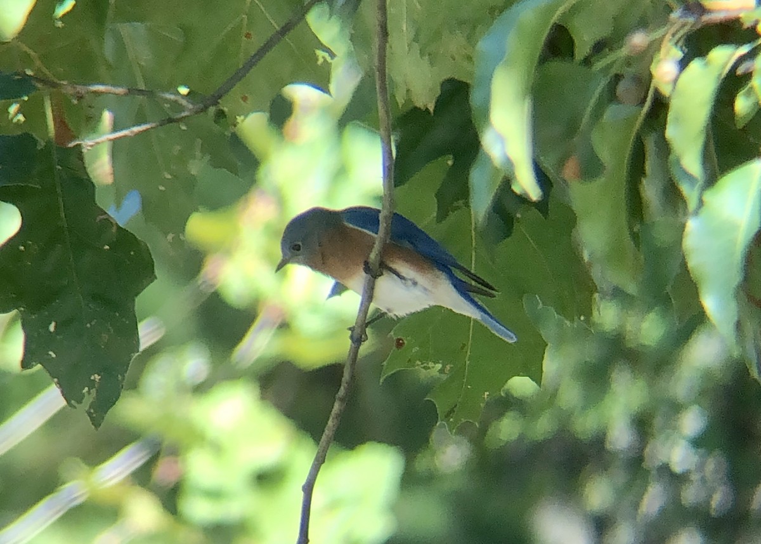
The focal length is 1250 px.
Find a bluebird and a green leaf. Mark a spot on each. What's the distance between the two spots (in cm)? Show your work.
Bluebird: pixel (399, 263), depth ~ 84.8 cm
Green leaf: pixel (467, 339), depth ~ 80.2 cm
Difference across the image ~ 6.6 cm
Depth difference = 84.8 - 80.2 = 4.6 cm
Straight-line distance = sqrt(difference across the image**2 + depth difference**2) = sqrt(6.6**2 + 4.6**2) = 8.0 cm
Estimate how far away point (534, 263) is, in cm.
74.8
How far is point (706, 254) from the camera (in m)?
0.48
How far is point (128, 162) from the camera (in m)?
0.75
